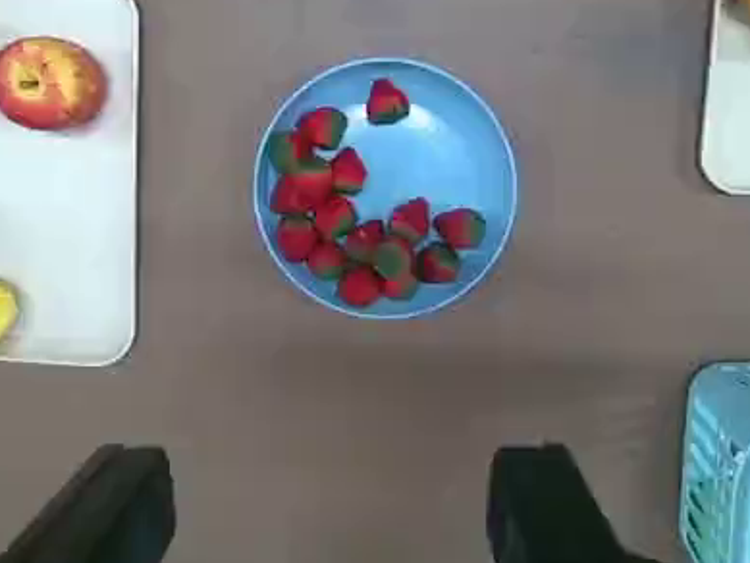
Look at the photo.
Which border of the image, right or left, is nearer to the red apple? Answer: left
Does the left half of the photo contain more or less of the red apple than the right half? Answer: more
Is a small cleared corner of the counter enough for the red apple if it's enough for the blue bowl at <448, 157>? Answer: yes
